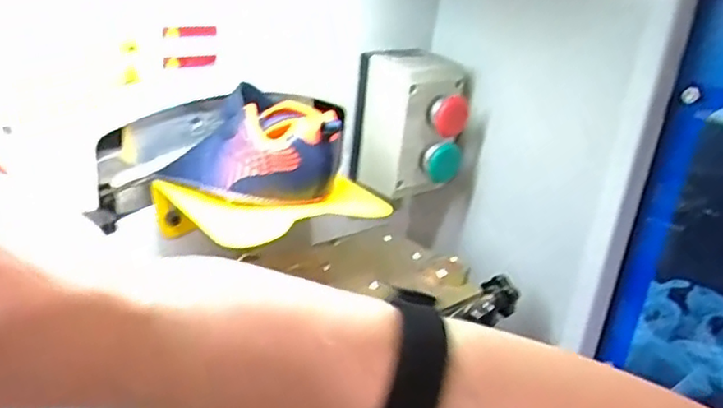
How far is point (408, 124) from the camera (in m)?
0.586
